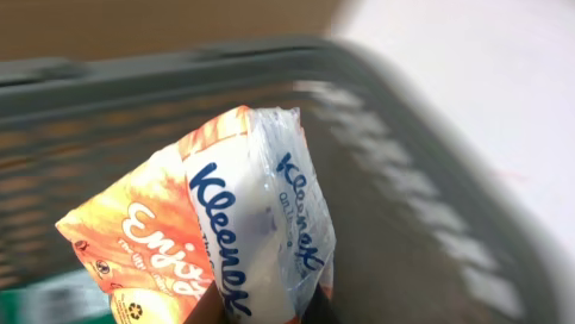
> Less than 8 in between the lens and the spot at pixel <385, 179>? Answer in JSON.
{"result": false}
> Calculate the distance from the spot at pixel <435, 16> to the spot at pixel <306, 88>. Report lengths in inches. Answer in JSON.
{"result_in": 7.3}
> Distance from the spot at pixel <543, 201> to the spot at pixel <56, 153> in inches? Answer in JSON.
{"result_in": 18.0}
> Let me know the depth of the spot at pixel <56, 153>. Report lengths in inches. Answer in JSON.
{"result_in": 10.5}
> Which is closer: the spot at pixel <435, 16>, the spot at pixel <306, 88>? Answer in JSON.
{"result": "spot at pixel <306, 88>"}
